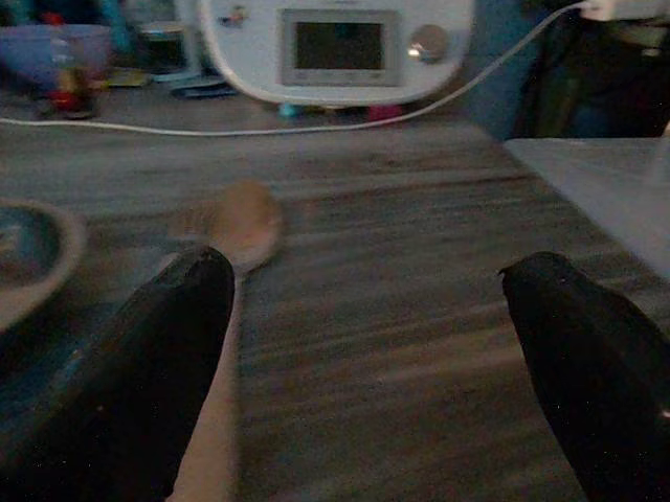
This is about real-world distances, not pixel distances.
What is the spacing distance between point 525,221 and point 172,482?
0.800ft

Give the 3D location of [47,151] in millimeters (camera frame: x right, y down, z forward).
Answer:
(-264, -86, 387)

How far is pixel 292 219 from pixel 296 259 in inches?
1.84

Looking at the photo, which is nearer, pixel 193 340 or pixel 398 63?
pixel 193 340

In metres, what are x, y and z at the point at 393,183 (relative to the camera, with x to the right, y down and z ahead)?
(0.042, -0.045, 0.314)

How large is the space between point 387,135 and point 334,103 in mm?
60

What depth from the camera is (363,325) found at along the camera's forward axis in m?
0.180

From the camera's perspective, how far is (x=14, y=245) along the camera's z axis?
19.6 centimetres

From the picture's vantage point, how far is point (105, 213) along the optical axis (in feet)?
0.901

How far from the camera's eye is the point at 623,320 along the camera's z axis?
0.068 m

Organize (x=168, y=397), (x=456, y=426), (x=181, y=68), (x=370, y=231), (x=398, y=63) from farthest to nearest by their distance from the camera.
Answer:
(x=181, y=68) → (x=398, y=63) → (x=370, y=231) → (x=456, y=426) → (x=168, y=397)

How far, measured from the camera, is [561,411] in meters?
0.077

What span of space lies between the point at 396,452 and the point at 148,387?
0.091 m

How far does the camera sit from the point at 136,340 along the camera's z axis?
0.211ft

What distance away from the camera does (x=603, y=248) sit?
23.3 centimetres

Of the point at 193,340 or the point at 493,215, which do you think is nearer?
the point at 193,340

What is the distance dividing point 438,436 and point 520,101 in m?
0.560

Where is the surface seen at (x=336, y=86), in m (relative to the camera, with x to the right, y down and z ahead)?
(0.001, -0.156, 0.416)

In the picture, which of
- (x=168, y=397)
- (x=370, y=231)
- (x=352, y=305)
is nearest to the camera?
(x=168, y=397)

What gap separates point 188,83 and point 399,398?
0.508 metres

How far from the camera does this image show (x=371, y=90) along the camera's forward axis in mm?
414

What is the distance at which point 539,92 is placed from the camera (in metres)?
0.575

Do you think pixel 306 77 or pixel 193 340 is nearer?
pixel 193 340
